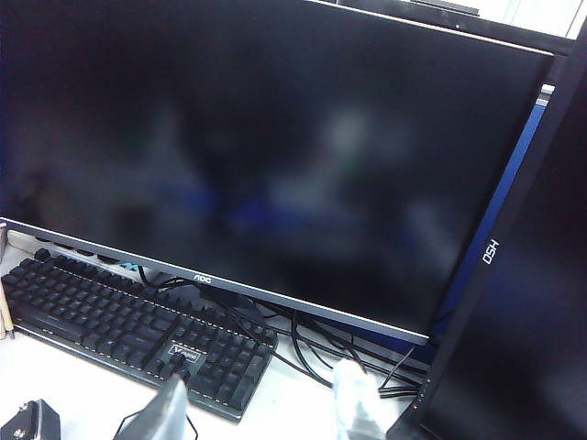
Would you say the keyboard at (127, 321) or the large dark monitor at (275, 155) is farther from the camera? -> The keyboard
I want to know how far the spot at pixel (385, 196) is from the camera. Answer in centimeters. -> 47.3 cm
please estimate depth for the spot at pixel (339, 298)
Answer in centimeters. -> 54.7 cm
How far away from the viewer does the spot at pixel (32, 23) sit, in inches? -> 18.2 in
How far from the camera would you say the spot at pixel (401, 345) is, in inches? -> 27.8 in
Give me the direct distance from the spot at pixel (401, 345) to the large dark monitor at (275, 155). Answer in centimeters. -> 41.7 cm
